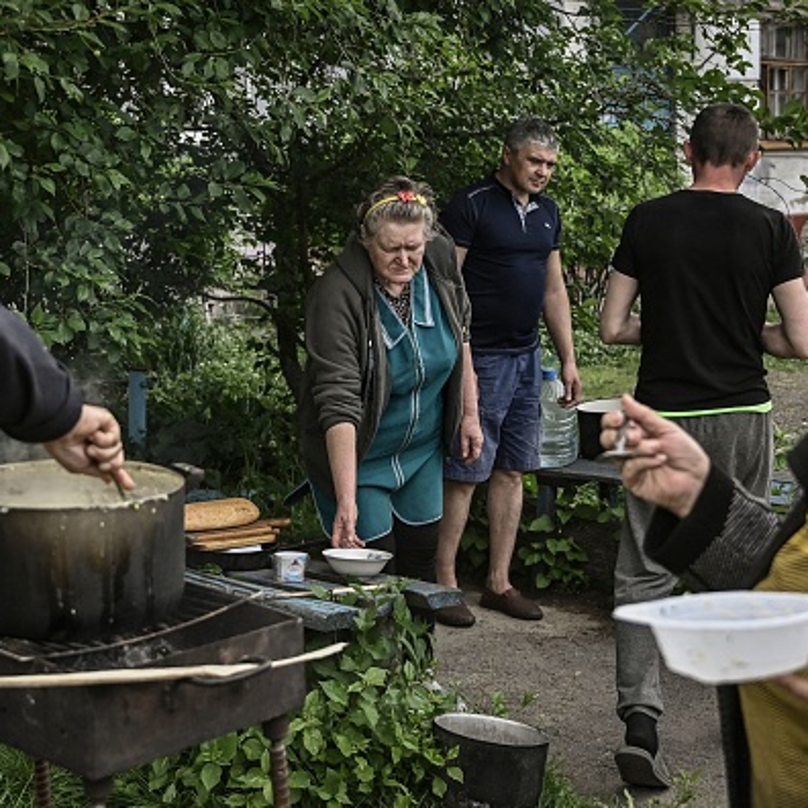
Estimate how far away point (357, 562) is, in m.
4.914
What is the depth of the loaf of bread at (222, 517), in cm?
525.8
